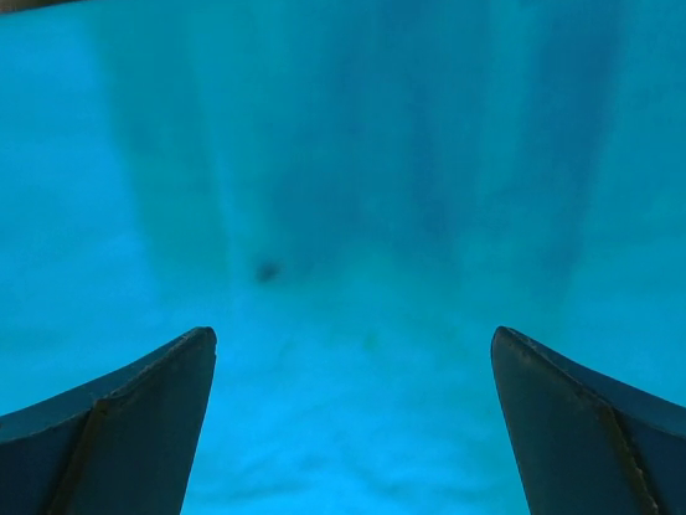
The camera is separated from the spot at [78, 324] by 18.0 cm.
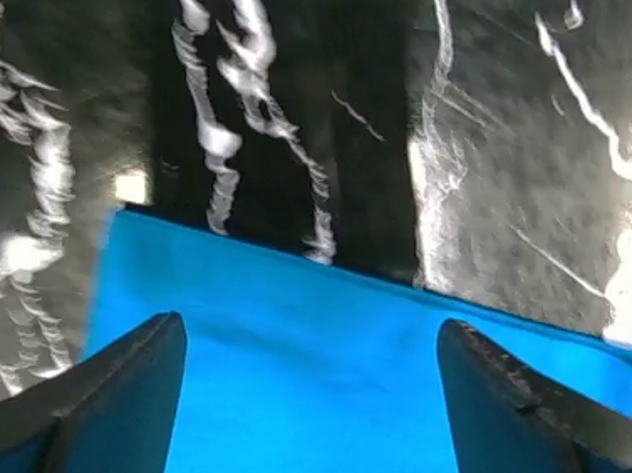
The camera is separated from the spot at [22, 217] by 15.9 cm.
